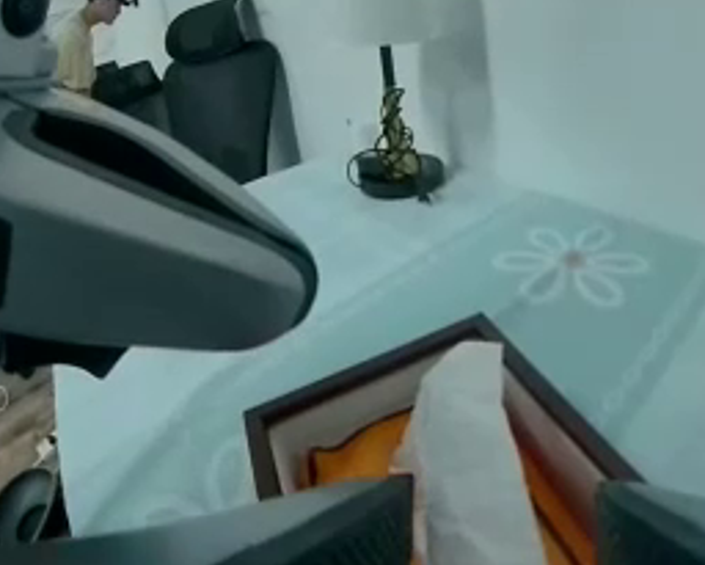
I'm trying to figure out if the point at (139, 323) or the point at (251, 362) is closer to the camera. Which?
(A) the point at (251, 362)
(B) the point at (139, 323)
B
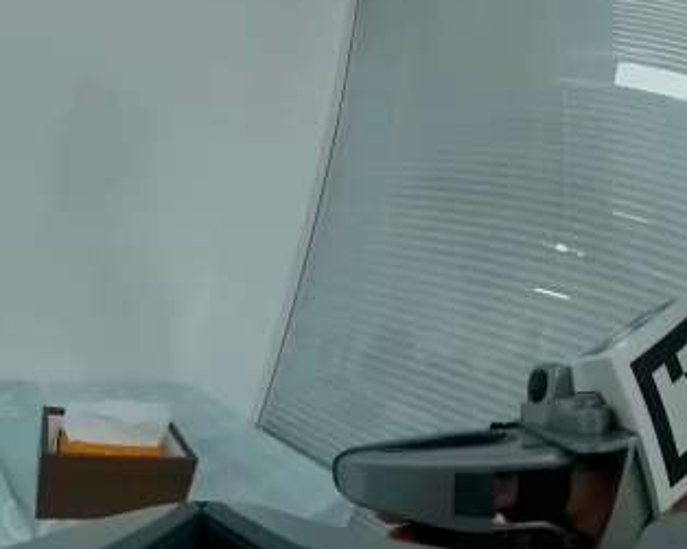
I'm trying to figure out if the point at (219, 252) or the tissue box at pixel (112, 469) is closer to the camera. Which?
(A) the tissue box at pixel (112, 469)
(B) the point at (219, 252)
A
